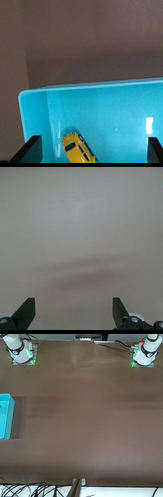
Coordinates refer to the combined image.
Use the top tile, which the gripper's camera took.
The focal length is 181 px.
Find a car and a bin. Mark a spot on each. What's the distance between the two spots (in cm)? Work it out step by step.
Car: pixel (80, 153), depth ≈ 38.1 cm
Bin: pixel (158, 102), depth ≈ 40.3 cm
Difference across the image ≈ 20.1 cm
Depth difference = 40.3 - 38.1 = 2.2 cm
Distance = sqrt(difference across the image^2 + depth difference^2) = sqrt(20.1^2 + 2.2^2) = 20.2 cm
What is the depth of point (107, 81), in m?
0.40
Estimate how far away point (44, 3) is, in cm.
38.6
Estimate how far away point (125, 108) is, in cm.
40.8
